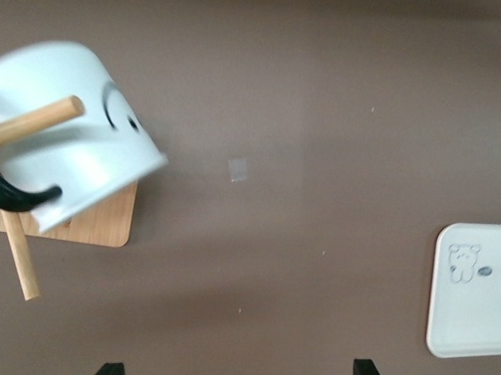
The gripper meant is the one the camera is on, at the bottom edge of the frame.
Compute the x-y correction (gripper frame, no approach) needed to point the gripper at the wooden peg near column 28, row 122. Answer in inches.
3.8in left, 4.2in up
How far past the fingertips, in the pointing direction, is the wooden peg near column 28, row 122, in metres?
approx. 0.019m
